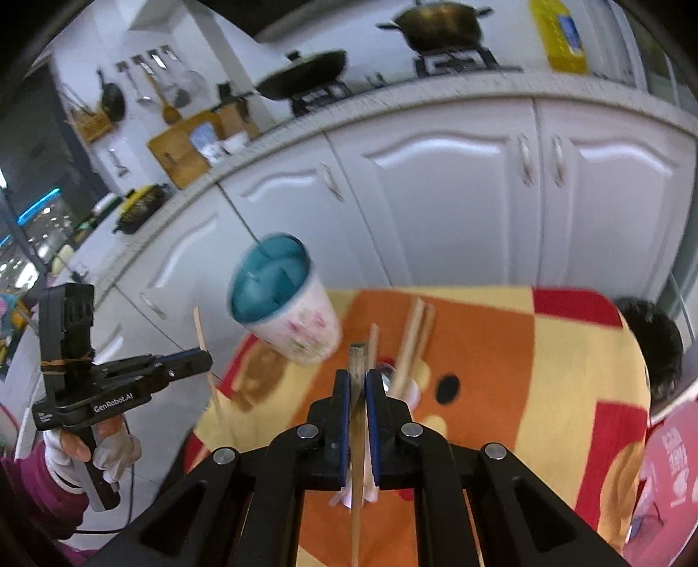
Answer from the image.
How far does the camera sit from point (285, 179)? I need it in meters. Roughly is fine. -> 0.65 meters.
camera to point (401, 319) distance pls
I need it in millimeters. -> 353 millimeters.
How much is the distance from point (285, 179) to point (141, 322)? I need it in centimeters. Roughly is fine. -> 56 centimeters.
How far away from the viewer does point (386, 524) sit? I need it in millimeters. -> 192 millimeters.
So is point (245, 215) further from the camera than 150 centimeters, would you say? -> No.
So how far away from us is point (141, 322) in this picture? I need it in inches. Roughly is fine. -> 23 inches.
